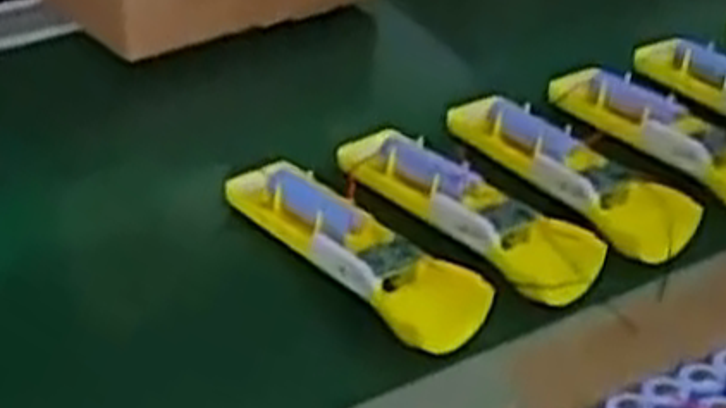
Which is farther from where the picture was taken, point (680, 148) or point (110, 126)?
point (110, 126)

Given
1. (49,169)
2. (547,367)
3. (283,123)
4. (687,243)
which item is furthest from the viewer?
(283,123)

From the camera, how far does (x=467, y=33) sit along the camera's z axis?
3.262 ft

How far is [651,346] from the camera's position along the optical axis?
61.2 cm

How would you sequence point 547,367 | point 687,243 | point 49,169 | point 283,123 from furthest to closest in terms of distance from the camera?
point 283,123
point 49,169
point 687,243
point 547,367

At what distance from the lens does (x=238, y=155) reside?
87.1cm

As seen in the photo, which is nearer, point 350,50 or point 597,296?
point 597,296

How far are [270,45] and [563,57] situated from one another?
249mm

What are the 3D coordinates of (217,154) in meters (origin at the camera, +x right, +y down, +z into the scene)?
(-0.097, -0.033, 0.859)

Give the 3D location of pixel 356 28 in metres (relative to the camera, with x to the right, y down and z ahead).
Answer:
(-0.004, -0.121, 0.897)

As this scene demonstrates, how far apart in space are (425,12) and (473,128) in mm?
271

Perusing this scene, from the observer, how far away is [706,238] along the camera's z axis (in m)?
0.678

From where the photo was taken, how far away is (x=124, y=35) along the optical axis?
30.45 inches

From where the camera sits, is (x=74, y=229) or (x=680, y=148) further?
(x=74, y=229)

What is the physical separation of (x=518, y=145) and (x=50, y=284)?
305 millimetres

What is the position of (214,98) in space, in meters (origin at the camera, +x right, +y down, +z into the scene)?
(-0.098, -0.069, 0.849)

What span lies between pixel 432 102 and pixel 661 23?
0.654ft

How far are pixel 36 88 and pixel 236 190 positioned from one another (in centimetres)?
17.6

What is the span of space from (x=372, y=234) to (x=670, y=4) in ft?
1.423

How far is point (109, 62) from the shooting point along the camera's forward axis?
31.22 inches

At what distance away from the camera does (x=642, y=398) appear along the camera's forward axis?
0.491m

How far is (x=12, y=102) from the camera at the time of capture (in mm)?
774

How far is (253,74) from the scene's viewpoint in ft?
2.827
